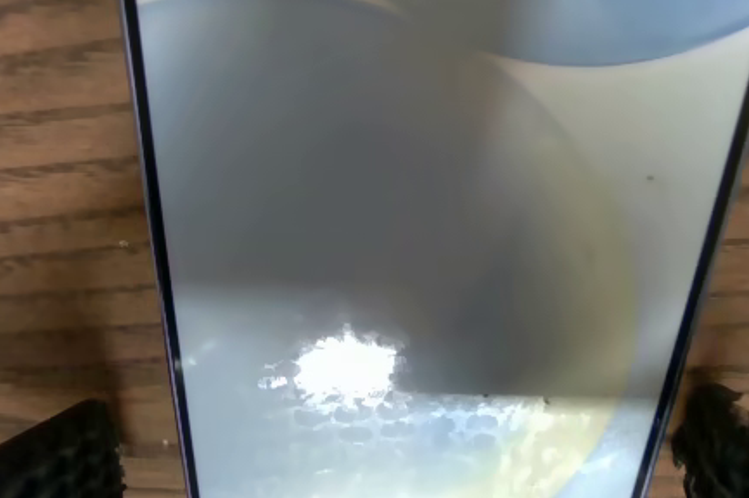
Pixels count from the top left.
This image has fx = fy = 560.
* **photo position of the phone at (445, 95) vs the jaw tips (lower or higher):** higher
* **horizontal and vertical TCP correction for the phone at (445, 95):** 0.8 centimeters right, 5.7 centimeters up
